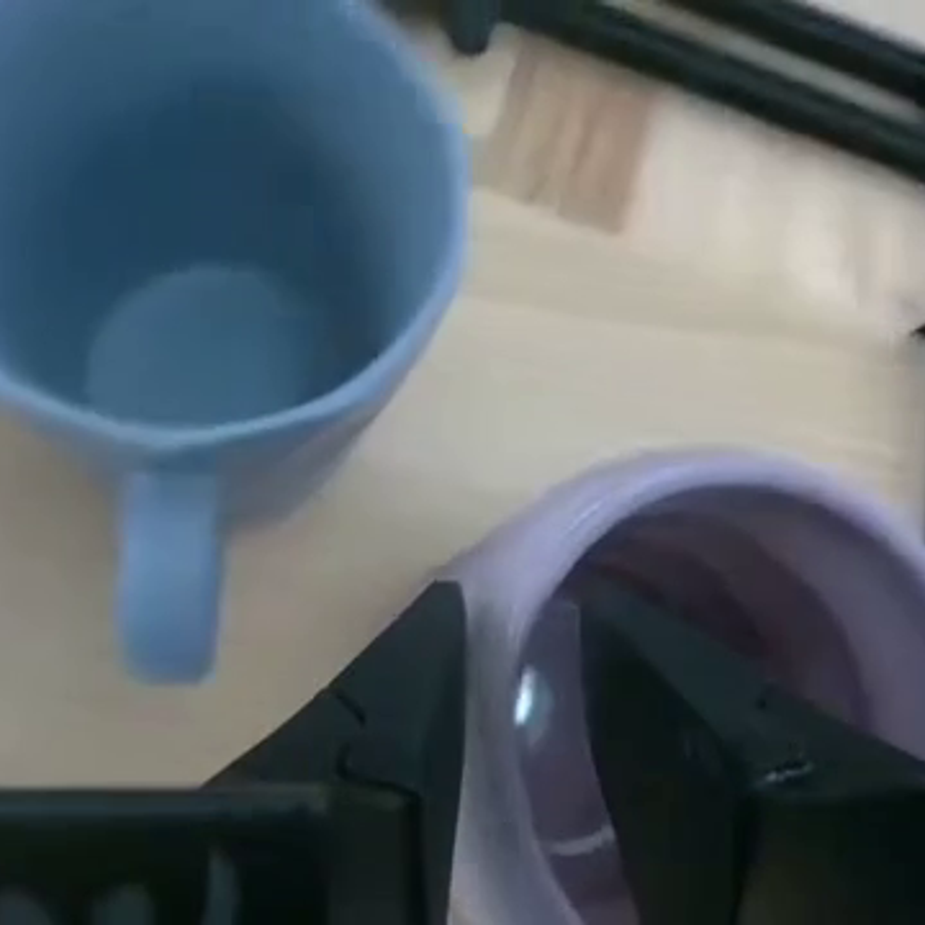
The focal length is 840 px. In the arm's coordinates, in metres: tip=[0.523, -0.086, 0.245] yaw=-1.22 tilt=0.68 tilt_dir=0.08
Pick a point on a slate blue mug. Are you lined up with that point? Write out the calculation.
Slate blue mug: at (165, 178)
Where the gripper would land if lowered straight down: (395, 660)
Error right in the image ≈ -0.060 m
Error up in the image ≈ 0.096 m
Image right, in the arm's axes = (cos(yaw), sin(yaw)) = (cos(-1.22), sin(-1.22)) = (0.344, -0.939)
Image up, in the arm's axes = (-sin(yaw), cos(yaw)) = (0.939, 0.344)
Move = error right * image right + error up * image up = -0.060 * (0.344, -0.939) + 0.096 * (0.939, 0.344) = (0.070, 0.089) m
Goal = tip + move = (0.523, -0.086) + (0.070, 0.089) = (0.593, 0.003) m
Distance to move = sqrt(0.070^2 + 0.089^2) = 0.113 m
Lined up (within 0.02 m)? 0.113 >= 0.02, so no
